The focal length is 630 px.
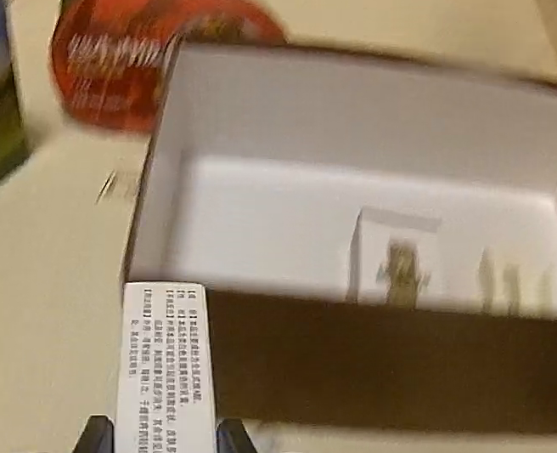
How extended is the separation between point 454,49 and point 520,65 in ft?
0.29

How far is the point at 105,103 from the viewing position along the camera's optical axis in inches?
21.13

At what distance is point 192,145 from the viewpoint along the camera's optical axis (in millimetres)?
519

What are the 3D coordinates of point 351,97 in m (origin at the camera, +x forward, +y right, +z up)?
(0.487, 0.059, 0.100)

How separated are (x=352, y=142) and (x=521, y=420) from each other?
26.0cm

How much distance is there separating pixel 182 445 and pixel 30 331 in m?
0.29

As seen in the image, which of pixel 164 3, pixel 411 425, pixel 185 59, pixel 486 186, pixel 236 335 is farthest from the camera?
pixel 486 186

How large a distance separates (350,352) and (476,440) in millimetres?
131

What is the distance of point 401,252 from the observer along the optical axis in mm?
422

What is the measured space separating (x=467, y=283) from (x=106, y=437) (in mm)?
381

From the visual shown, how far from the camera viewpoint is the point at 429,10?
32.98 inches

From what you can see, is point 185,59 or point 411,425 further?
point 185,59

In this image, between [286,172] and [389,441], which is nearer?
[389,441]

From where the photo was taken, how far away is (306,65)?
467 millimetres

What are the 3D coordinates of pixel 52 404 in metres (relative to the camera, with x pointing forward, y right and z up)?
(0.346, -0.132, -0.105)

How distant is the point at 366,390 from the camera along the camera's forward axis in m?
0.33

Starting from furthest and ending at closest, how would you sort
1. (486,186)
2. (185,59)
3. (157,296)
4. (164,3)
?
(486,186)
(164,3)
(185,59)
(157,296)

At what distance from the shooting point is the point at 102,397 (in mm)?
356

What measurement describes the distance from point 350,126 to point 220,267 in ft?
0.53

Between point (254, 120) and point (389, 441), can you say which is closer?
point (389, 441)

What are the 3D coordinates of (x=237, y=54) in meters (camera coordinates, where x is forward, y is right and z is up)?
(0.461, -0.028, 0.128)

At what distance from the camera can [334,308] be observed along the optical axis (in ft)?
0.92

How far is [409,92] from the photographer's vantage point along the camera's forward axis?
0.48 m
